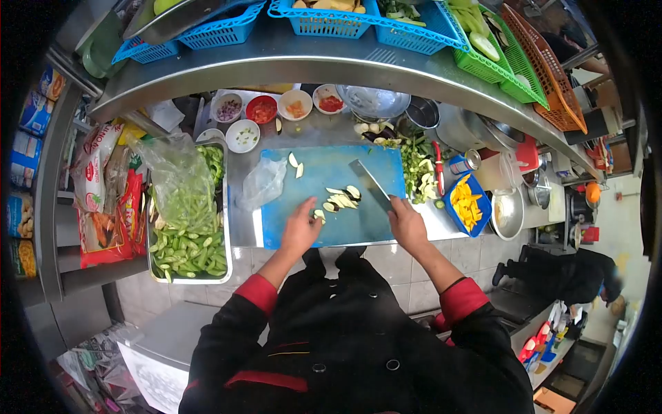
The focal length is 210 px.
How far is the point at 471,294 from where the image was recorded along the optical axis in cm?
33.6

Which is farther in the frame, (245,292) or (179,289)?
(179,289)

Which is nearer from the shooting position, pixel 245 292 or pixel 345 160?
pixel 245 292

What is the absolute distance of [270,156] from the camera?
1.986 ft

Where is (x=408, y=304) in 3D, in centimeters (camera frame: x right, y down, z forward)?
(61.6, 80.2, 155.7)

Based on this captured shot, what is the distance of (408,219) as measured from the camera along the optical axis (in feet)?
1.531

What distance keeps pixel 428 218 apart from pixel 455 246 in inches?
49.18

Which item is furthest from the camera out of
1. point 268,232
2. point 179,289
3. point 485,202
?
point 179,289

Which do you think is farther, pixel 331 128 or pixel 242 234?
pixel 331 128

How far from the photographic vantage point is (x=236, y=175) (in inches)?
23.93

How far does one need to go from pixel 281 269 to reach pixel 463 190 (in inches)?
25.98

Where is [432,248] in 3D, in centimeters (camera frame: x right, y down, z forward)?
(22.1, 9.2, 43.5)

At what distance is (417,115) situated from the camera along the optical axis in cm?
64.0

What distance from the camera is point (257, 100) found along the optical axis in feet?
1.967

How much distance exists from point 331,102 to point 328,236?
17.13 inches

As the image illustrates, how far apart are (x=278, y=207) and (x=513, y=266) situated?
2.350 meters

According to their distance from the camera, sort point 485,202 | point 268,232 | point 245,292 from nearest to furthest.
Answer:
point 245,292 < point 268,232 < point 485,202

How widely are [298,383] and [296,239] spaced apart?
34.1 centimetres

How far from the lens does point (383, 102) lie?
0.539 metres

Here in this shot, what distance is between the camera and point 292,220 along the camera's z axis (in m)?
0.498

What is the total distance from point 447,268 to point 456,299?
3.08 inches

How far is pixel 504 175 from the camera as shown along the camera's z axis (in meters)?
0.517

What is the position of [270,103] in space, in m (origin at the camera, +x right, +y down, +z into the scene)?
(-0.207, -0.342, 0.614)
